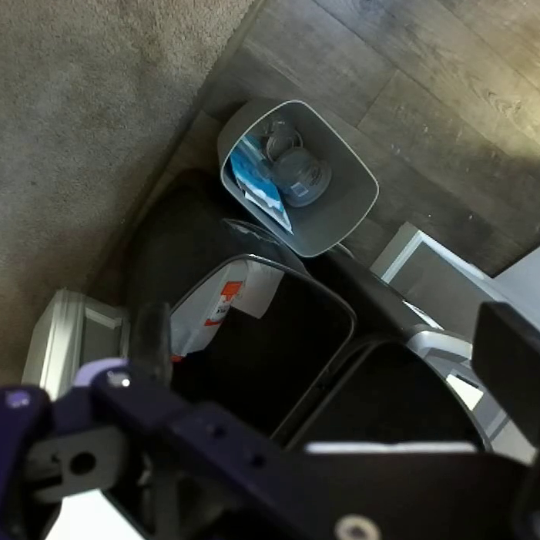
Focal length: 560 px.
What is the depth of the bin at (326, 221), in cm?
105.3
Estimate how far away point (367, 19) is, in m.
1.190
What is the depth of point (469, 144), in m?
1.371
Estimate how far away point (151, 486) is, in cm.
9.9
